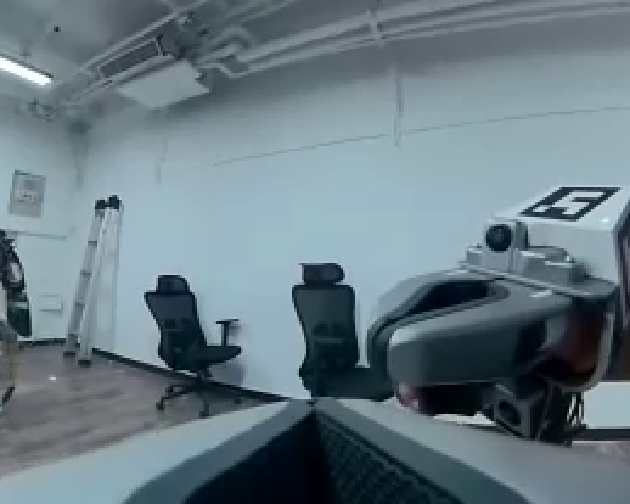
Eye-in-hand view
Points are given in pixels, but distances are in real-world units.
From the point at x=62, y=81 to the point at x=400, y=188 it is 3.85 m.
Measured point to point, the point at x=315, y=181 and the point at x=186, y=213 are 1.46 m apart.
The straight-line distance between the point at x=592, y=322 and the point at x=436, y=15 is 2.83 m.
Looking at the point at x=62, y=81 and the point at x=592, y=322, the one further back is the point at x=62, y=81.
The range from the camera to the point at x=436, y=15 is 2.27 m.
Out of the point at x=315, y=181 and the point at x=186, y=213, closest to the camera is the point at x=315, y=181.
The point at x=465, y=225 is at a depth of 2.49 m.
Seen from the camera, the point at x=400, y=188 lies at a depth of 2.69 m.
